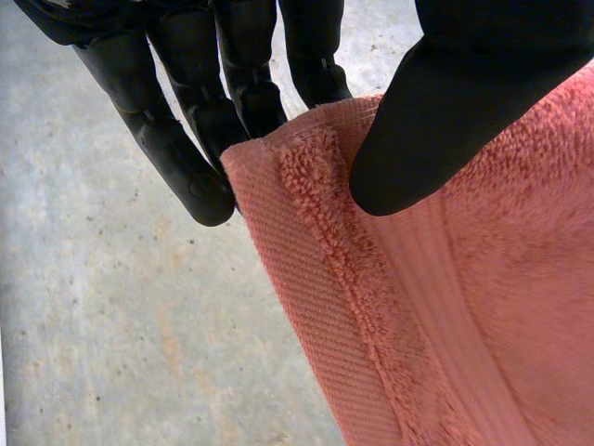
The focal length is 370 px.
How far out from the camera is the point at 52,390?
45.7 cm

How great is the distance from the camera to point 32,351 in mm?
474

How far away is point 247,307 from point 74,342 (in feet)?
0.760

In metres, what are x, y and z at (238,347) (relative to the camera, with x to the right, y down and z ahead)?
(-0.077, 0.158, 0.475)

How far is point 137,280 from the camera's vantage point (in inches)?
20.02

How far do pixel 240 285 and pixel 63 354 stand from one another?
0.246 metres

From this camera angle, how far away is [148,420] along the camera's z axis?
0.443 m

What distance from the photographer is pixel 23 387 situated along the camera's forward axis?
0.459 m

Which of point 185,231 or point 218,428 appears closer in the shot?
point 218,428

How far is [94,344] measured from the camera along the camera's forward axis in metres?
0.477

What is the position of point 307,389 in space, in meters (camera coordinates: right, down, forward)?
(0.012, 0.206, 0.456)

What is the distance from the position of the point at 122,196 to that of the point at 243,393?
34.1 cm

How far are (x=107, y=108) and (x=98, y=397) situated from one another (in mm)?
456

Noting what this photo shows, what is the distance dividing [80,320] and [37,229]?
16.3cm

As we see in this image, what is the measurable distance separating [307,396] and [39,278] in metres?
0.407

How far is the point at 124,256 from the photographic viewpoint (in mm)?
522

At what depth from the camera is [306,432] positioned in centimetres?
43.9

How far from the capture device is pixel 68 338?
0.480 meters

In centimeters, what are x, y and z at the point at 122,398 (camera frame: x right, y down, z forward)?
(-22.0, 21.6, 45.3)
